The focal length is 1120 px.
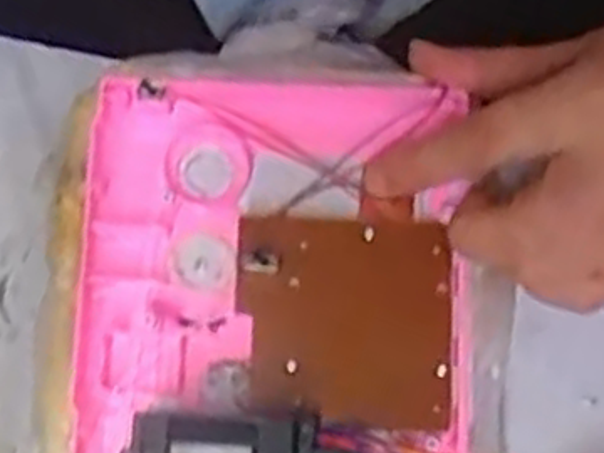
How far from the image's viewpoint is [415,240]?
39.1 centimetres

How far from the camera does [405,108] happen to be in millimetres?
407

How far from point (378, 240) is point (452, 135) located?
44mm

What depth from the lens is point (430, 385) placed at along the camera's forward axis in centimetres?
37.7

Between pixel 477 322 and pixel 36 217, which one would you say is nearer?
pixel 477 322

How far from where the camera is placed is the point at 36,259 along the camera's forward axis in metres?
0.428

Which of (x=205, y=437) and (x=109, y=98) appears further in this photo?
(x=109, y=98)

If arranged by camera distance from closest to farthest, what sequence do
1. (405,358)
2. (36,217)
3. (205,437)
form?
1. (205,437)
2. (405,358)
3. (36,217)

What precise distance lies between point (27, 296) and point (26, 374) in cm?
3.0

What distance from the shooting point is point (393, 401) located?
37.5 centimetres

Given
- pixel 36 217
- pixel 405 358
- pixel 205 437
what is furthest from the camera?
pixel 36 217

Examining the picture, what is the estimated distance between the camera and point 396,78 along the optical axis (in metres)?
0.409

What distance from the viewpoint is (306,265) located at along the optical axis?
386 millimetres

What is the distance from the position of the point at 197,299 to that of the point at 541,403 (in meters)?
0.131

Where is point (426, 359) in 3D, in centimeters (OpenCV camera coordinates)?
(4.3, 4.5, 38.0)

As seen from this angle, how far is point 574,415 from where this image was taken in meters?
0.410

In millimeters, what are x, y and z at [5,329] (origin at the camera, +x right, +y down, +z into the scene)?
(-113, 39, 421)

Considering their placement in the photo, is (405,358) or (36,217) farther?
(36,217)

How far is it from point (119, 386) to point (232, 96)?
110mm

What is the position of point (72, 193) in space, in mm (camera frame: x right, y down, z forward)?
(-80, -11, 391)

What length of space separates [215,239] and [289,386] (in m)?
0.061

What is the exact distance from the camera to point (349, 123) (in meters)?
0.404

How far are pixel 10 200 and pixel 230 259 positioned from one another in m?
0.098
